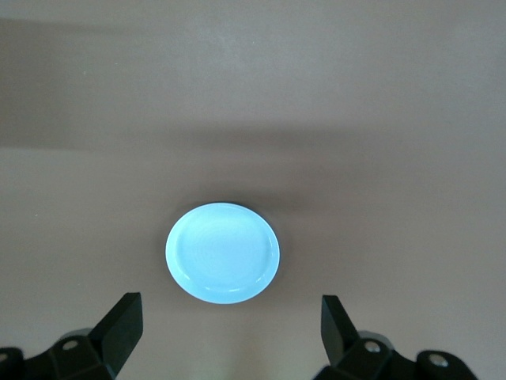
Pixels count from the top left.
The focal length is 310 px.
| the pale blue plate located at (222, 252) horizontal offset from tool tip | Left 41 millimeters |
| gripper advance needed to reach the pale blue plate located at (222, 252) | 346 millimeters |
